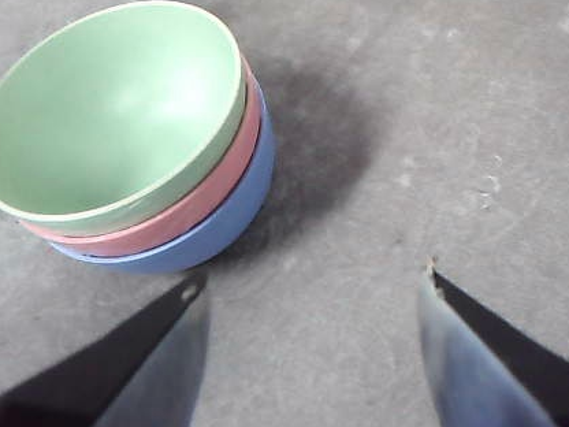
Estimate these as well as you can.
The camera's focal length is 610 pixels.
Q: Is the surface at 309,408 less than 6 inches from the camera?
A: no
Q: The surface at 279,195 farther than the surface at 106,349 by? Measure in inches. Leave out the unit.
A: 11.8
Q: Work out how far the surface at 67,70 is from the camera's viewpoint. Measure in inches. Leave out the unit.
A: 14.8
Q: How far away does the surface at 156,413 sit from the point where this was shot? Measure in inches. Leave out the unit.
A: 3.9
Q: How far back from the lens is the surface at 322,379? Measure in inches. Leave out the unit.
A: 13.2
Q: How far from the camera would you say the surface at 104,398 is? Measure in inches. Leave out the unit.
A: 3.3
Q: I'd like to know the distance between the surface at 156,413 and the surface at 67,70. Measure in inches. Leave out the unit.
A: 12.6
